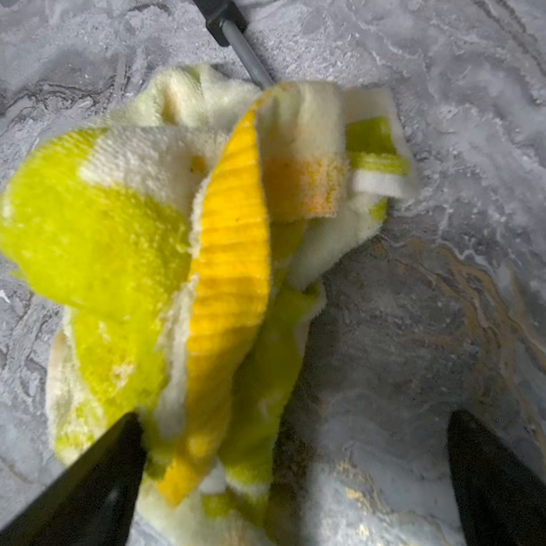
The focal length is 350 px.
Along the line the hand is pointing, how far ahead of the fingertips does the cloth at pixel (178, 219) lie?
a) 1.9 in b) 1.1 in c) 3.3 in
b

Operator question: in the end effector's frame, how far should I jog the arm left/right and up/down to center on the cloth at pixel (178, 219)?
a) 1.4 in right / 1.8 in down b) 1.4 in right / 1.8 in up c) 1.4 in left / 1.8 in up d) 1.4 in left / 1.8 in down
c

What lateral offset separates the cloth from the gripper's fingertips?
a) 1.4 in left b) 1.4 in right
a

